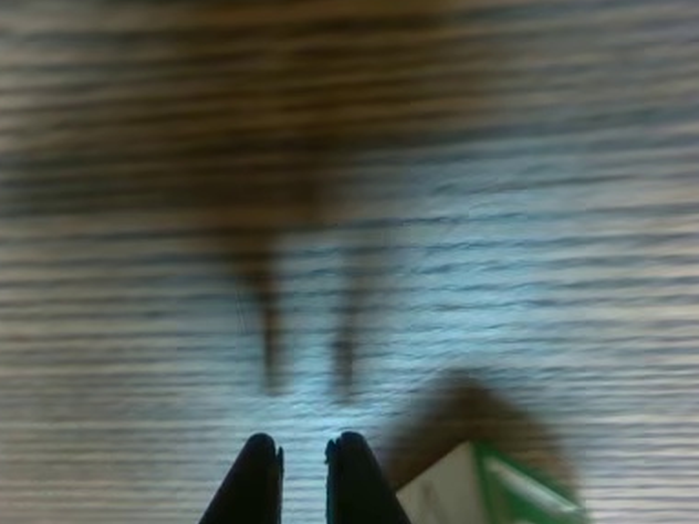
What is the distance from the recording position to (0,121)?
3.05 inches

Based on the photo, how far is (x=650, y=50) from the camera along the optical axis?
75 millimetres

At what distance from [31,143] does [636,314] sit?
0.306 feet

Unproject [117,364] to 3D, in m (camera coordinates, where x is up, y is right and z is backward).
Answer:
(-0.018, -0.041, -0.100)

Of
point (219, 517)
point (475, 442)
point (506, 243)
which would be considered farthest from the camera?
point (475, 442)

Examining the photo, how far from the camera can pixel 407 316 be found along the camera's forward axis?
3.75 inches

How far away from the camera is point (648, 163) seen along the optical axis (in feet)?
0.27

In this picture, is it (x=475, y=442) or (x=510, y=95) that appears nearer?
(x=510, y=95)

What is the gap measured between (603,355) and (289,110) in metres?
0.06

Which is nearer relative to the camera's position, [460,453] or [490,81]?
[490,81]

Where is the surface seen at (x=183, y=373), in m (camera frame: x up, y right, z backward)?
(-0.019, -0.029, -0.101)

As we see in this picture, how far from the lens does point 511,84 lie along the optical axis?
0.251ft

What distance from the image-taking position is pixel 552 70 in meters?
0.08

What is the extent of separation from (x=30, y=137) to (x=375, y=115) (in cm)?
4.8

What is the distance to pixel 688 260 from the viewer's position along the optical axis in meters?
0.09

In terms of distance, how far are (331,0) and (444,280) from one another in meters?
0.04

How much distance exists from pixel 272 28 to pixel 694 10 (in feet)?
0.16

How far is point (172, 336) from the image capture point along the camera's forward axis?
9.7cm

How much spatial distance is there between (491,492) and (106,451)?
7.2 centimetres

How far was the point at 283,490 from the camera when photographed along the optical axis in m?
0.12

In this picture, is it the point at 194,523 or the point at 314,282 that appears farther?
the point at 194,523

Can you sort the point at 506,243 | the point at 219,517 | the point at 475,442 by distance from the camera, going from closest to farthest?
1. the point at 219,517
2. the point at 506,243
3. the point at 475,442

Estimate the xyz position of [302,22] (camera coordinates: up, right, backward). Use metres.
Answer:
(0.029, -0.006, -0.072)
